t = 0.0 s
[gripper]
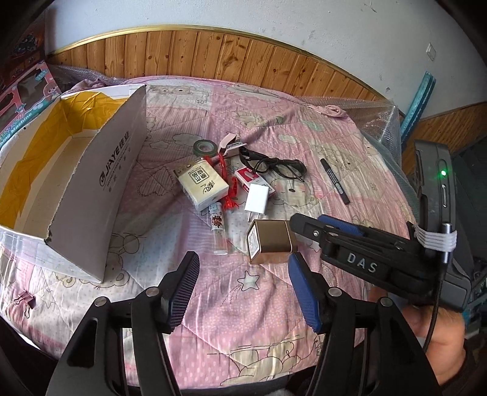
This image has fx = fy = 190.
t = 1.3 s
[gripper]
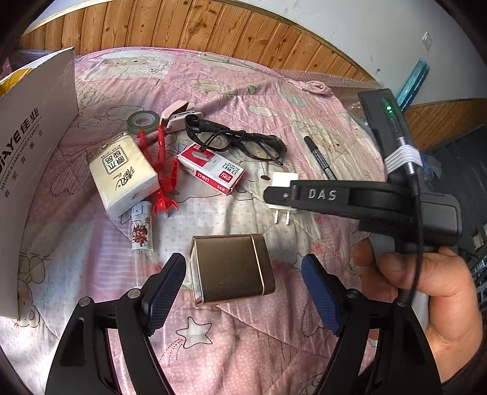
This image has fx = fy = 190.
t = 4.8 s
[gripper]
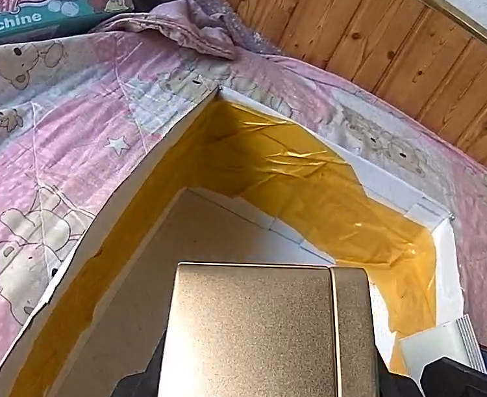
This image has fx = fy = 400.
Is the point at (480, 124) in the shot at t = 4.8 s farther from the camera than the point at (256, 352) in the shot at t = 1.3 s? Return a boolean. true
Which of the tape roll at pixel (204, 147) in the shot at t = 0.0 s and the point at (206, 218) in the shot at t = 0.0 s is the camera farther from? tape roll at pixel (204, 147) in the shot at t = 0.0 s
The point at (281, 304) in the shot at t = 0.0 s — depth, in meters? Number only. 0.218
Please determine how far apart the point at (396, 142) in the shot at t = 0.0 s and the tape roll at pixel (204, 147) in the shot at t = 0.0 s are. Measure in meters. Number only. 0.990
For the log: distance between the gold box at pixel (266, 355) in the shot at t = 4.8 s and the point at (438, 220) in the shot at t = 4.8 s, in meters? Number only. 0.279
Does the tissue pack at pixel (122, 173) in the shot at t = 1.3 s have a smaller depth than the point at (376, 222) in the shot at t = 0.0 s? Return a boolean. true
